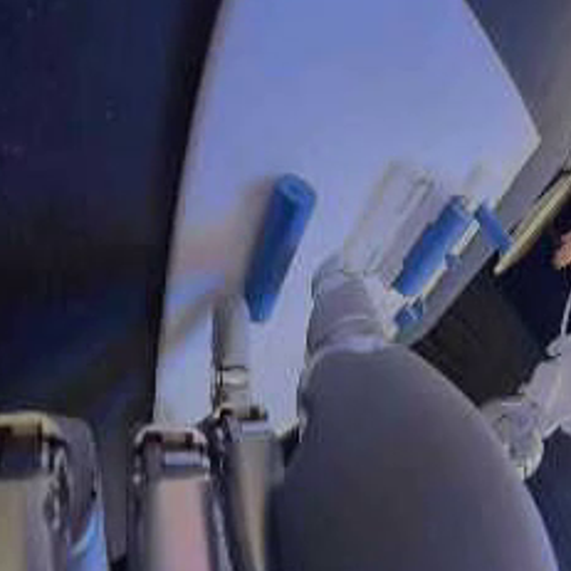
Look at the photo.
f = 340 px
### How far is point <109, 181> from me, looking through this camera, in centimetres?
Close to 8.2 cm.

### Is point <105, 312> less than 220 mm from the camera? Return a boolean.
True

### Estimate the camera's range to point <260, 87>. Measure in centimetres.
Close to 9.0 cm.

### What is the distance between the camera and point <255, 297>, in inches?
I'd say 5.0 in.

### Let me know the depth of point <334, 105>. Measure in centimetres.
Its depth is about 11.0 cm.

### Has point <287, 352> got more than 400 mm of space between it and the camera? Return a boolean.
False

